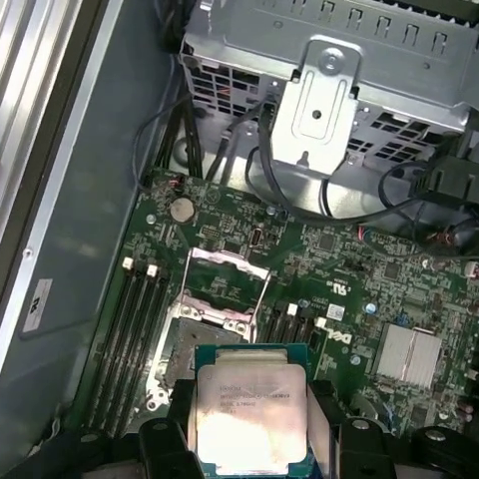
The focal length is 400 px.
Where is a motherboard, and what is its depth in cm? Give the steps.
Pixel: (216, 268)
Opposite edges: (106, 294), (465, 393)
Size in pixels = √((465 − 106)² + (393 − 294)²) = 372 px
Real size ≈ 30.4 cm
Depth = focal length × real size ÷ size in pixels = 400 × 30.4 ÷ 372 = 32.7 cm
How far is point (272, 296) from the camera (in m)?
0.326
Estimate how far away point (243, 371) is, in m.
0.155
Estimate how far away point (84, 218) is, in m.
0.243
